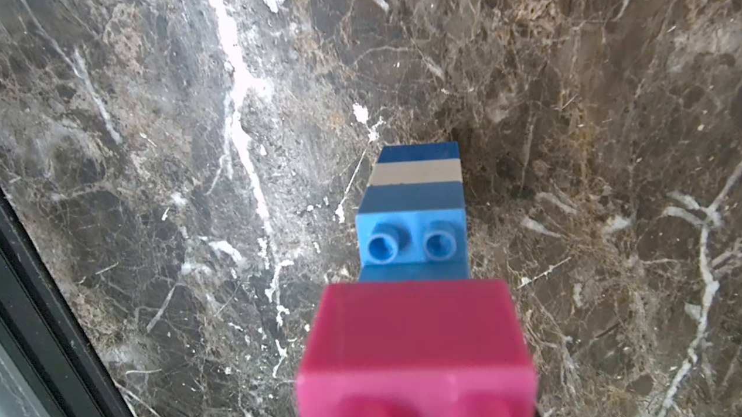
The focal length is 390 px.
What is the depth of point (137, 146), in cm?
21.5
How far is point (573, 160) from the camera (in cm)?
20.4
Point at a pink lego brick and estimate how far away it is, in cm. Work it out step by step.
Pixel: (418, 380)
Edges: (296, 396), (534, 396)
Size in pixels = 534 - 296 = 238 px
Actual size ≈ 3.5 cm
Depth = focal length × actual size / size in pixels = 390 × 3.5 / 238 = 5.7 cm
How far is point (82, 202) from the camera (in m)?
0.229
